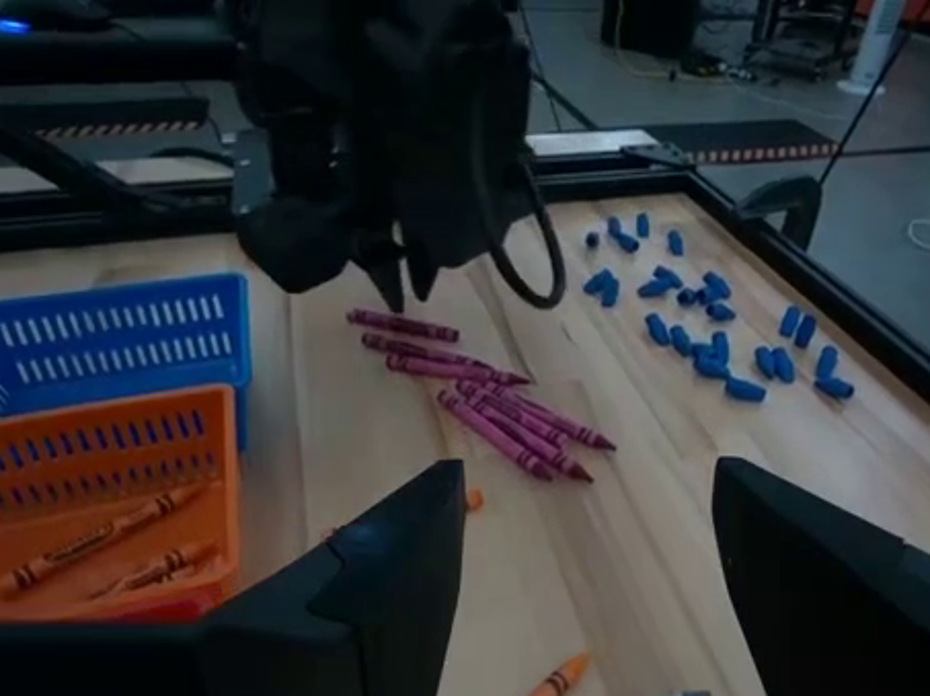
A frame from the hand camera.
Sliding the orange crayon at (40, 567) straight sideways out of the frame, which way is the longer trip, left or right?

Right.

Would the orange crayon be cut away before the middle if you cropped the photo bit by bit from its left side?

Yes.

